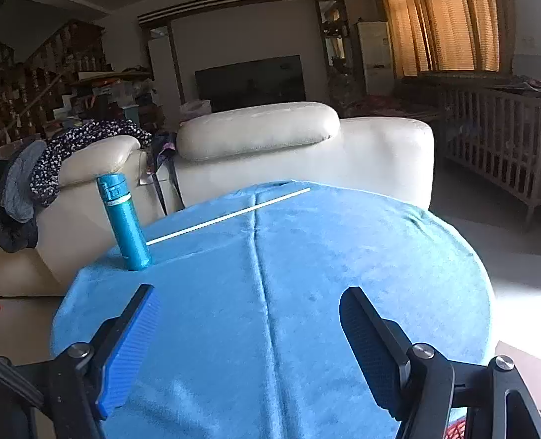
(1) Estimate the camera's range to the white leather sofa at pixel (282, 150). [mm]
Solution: 961 mm
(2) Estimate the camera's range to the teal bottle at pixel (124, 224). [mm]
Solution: 604 mm
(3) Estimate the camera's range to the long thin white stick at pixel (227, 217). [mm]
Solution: 844 mm
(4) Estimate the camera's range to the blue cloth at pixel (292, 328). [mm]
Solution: 447 mm
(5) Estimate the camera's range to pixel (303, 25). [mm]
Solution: 4241 mm
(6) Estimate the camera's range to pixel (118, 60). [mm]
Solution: 4244 mm
